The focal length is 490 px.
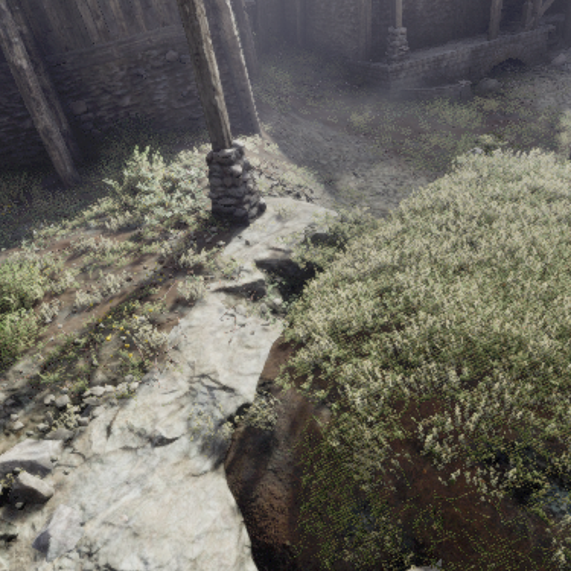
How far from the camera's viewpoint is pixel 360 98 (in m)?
20.0

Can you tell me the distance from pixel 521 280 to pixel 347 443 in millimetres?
2716

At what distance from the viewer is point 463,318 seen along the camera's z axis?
5.06 meters

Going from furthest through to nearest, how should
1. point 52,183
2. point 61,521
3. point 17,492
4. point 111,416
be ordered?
point 52,183 > point 111,416 > point 17,492 > point 61,521

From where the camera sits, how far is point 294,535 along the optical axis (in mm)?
4483

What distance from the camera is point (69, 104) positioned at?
42.3ft

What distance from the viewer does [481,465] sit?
4.10 m

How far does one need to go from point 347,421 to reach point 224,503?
1484mm

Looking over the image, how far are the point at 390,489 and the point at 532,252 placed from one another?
3.24m

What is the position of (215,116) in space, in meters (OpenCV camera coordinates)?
(-1.13, -2.75, 8.26)

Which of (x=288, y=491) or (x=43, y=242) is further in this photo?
(x=43, y=242)

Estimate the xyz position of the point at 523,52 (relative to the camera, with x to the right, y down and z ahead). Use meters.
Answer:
(10.37, -10.07, 21.32)

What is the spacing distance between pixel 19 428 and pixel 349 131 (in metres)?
15.3

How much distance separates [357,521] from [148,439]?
233cm

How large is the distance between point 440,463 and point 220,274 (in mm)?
4603

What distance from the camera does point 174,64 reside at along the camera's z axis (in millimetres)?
13428

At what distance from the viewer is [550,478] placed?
3.87m

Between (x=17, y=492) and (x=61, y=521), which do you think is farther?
(x=17, y=492)

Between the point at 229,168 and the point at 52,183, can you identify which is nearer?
the point at 229,168

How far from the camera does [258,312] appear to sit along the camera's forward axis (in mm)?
7118

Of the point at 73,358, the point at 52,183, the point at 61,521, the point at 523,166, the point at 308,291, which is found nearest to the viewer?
the point at 61,521

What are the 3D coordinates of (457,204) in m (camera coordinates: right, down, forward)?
(2.42, -1.11, 6.77)

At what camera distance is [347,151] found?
16776 millimetres
